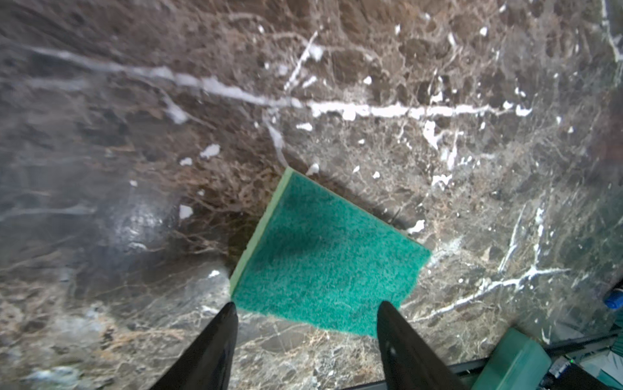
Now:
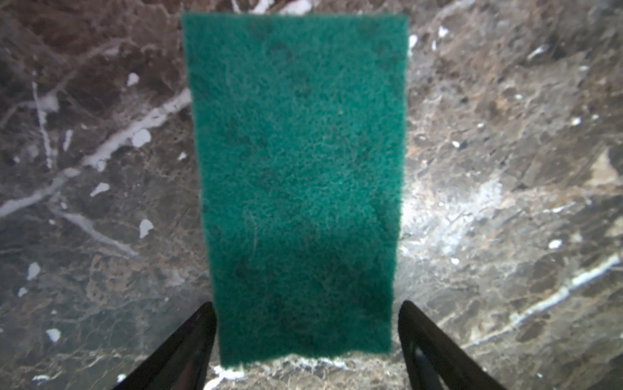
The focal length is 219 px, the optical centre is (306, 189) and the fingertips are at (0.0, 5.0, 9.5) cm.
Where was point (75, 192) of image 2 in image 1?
[288, 117]
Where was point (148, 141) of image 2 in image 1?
[351, 120]
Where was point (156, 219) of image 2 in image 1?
[323, 168]
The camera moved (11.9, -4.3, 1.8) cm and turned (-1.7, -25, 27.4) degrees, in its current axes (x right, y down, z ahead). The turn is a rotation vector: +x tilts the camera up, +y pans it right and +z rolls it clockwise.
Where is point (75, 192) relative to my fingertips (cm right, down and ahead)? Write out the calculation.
Same point in image 1: (288, 117)
Lens distortion: small
With the camera's turn undone = (288, 117) rotated by (1.7, 25, -27.4) degrees = (348, 102)
Parallax in x = 348 − 75 = 273 px
Pixels from centre = 348 − 306 = 42 px
Depth = (focal length × move right − pixels from centre × move ahead) / parallax = (219 × 11.9 − 42 × 1.8) / 273 = (2606.1 − 75.6) / 273 = 2530.5 / 273 = 9.3 cm
Right of the camera = (x − centre x) × depth / focal length = (75 − 306) × 9.3 / 219 = -9.8 cm
Down from the camera = (y − centre y) × depth / focal length = (192 − 189) × 9.3 / 219 = 0.1 cm
From the fingertips = (right, down, depth) − fingertips = (-9.8, 0.1, 9.3) − (0.0, 5.0, 9.5) = (-9.8, -4.9, -0.2) cm
Between the fingers? no
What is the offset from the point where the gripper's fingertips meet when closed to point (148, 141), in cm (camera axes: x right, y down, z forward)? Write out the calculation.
Same point in image 1: (351, 120)
Lens distortion: small
With the camera's turn undone = (351, 120) rotated by (1.7, 25, -27.4) degrees = (415, 60)
Parallax in x = 415 − 148 = 267 px
Pixels from centre = 415 − 306 = 109 px
Depth = (focal length × move right − pixels from centre × move ahead) / parallax = (219 × 11.9 − 109 × 1.8) / 267 = (2606.1 − 196.2) / 267 = 2409.9 / 267 = 9.0 cm
Right of the camera ≈ -6.5 cm
Down from the camera ≈ -1.8 cm
From the fingertips = (right, down, depth) − fingertips = (-6.5, -1.8, 9.0) − (0.0, 5.0, 9.5) = (-6.5, -6.8, -0.5) cm
Between the fingers? no
